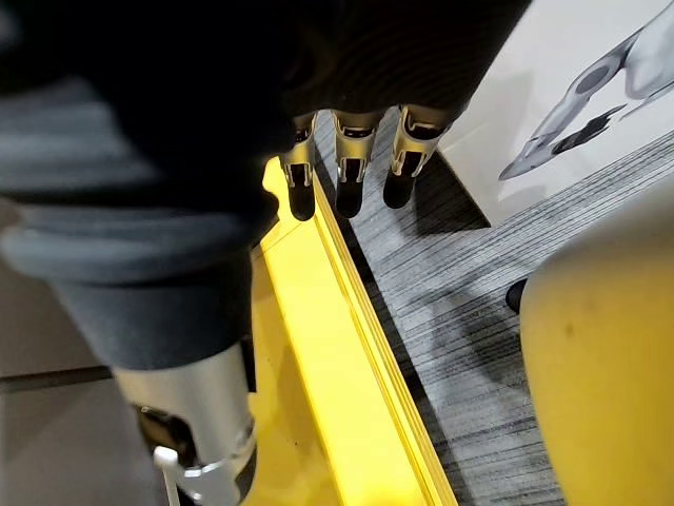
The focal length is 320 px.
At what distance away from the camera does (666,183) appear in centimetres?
12.4

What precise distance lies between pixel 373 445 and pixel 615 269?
425mm

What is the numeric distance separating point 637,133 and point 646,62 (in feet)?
0.533

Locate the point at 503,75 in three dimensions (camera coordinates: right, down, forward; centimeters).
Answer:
(13.8, -15.2, 24.9)

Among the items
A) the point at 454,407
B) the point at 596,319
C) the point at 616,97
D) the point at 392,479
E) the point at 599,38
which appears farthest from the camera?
the point at 454,407

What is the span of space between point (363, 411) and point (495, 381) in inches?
9.74

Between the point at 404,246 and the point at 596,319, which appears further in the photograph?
the point at 404,246

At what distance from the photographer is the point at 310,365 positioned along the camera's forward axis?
50.9 cm

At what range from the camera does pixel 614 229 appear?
0.119m

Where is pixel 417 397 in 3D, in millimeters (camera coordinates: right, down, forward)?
(171, 253, 614)

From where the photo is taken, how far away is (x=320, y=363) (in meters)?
0.499

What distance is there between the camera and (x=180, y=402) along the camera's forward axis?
0.068 meters

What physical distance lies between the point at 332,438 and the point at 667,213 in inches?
18.92

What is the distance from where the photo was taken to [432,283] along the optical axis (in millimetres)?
607

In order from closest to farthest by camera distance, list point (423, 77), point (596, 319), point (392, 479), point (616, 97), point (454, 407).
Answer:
point (423, 77)
point (596, 319)
point (616, 97)
point (392, 479)
point (454, 407)

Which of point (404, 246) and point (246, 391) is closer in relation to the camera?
point (246, 391)

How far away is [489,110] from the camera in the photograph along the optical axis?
280 millimetres

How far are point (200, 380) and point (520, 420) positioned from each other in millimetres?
610

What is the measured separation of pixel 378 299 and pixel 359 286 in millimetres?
157

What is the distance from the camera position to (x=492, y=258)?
552 millimetres

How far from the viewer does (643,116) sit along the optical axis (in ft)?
1.225

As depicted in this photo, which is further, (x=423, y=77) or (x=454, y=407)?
(x=454, y=407)

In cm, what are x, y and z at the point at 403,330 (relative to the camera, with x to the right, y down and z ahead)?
(14.9, 12.7, 63.5)
